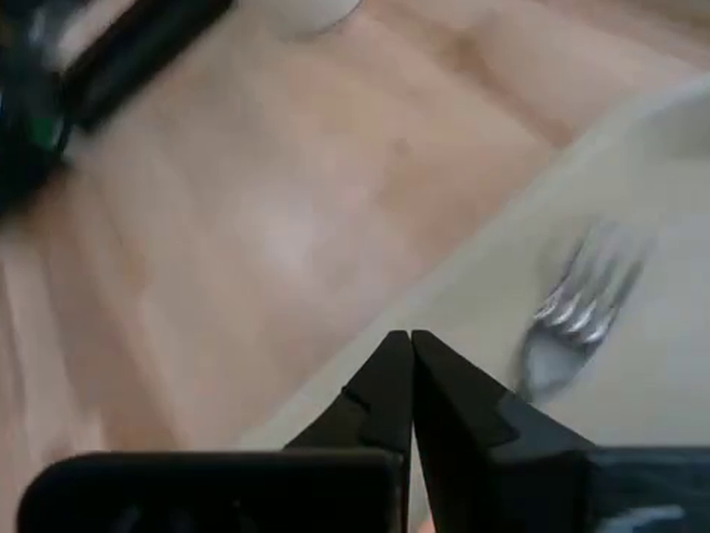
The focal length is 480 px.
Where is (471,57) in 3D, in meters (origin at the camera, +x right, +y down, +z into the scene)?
(0.061, -0.110, 0.249)

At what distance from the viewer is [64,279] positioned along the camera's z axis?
0.324 metres

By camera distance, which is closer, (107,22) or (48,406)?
(48,406)

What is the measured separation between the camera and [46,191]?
0.377m

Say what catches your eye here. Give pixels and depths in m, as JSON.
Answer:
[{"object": "fork", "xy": [579, 304], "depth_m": 0.178}]

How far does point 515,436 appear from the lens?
60 millimetres

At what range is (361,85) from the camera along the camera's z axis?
276 mm

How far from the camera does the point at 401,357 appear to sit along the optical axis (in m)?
0.088

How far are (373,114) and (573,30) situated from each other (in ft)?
0.350

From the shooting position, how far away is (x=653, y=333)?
6.45 inches

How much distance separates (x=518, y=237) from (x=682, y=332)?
6.4 centimetres

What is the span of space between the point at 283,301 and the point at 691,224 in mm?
177

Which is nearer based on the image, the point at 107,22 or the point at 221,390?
the point at 221,390

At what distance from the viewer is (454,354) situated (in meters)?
0.090

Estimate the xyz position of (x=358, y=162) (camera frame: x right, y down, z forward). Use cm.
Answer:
(0.2, -5.5, 25.4)

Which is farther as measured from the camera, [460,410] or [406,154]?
[406,154]

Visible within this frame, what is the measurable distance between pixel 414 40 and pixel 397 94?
3.8cm

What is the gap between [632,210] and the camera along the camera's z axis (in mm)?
182
